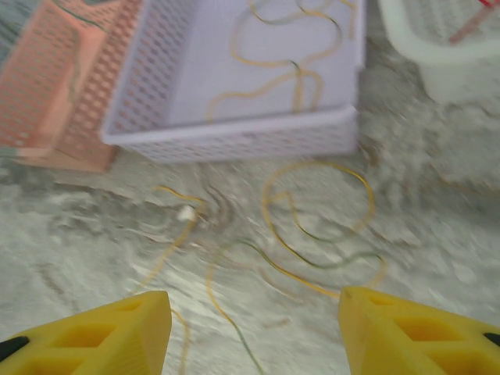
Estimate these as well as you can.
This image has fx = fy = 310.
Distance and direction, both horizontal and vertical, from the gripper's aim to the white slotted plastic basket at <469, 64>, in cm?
12.8 cm to the right, then 6.2 cm up
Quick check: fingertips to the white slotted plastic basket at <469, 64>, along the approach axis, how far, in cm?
Around 12.1 cm
